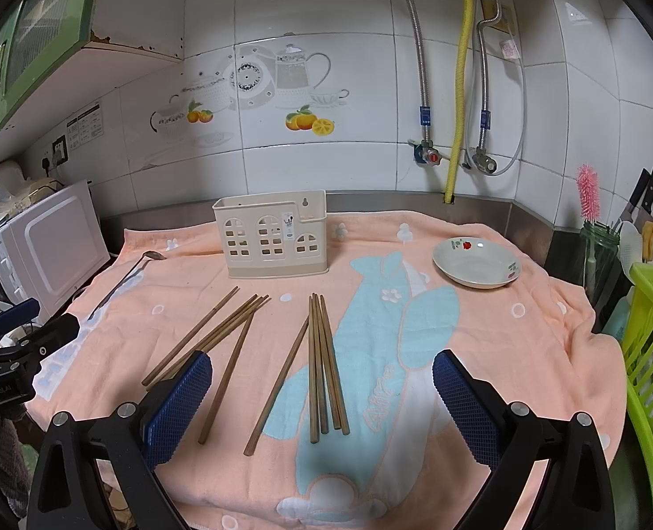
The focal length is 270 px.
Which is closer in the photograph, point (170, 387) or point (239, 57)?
point (170, 387)

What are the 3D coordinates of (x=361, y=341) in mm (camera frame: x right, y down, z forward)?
(47, 102, 353)

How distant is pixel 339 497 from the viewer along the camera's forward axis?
0.18m

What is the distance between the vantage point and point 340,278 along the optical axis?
493mm

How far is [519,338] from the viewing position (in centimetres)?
31.7

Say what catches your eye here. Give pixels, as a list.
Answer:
- green rack (652, 352)

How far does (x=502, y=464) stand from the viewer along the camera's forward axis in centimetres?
4.2

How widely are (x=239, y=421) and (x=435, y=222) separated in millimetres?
528

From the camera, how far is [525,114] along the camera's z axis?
0.44m

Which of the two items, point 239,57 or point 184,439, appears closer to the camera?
point 184,439

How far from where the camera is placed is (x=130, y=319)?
0.39 meters

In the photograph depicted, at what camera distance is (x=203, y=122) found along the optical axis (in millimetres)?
501

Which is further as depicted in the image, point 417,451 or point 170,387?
point 417,451

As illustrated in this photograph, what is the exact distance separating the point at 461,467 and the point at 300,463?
158mm

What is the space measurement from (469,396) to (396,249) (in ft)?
1.71

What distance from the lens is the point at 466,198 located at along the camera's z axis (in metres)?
0.55

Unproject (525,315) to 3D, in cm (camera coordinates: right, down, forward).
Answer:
(32.2, 7.7, 34.8)

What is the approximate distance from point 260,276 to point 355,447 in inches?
13.88
